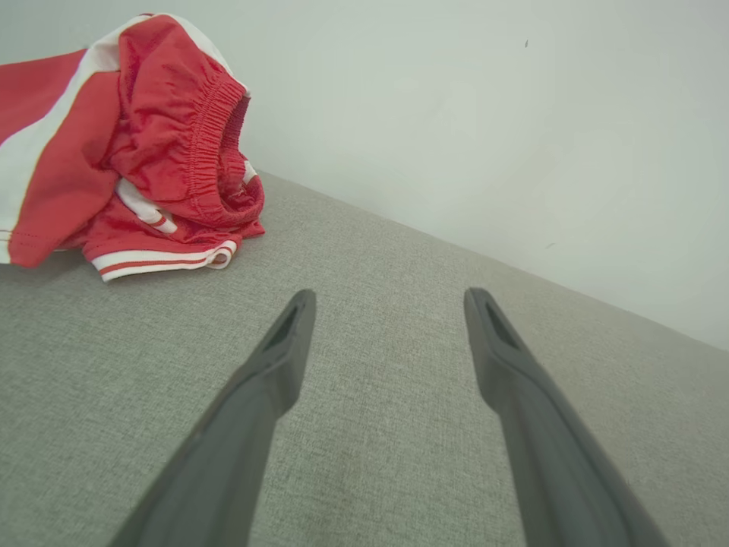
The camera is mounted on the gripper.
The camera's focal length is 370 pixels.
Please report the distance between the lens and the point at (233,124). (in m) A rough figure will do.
0.31 m
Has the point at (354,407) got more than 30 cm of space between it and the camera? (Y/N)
N
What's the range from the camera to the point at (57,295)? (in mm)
226 mm
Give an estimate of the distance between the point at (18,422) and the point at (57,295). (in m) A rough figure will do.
0.08 m
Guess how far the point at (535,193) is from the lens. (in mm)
586 mm
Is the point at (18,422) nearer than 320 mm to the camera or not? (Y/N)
Y
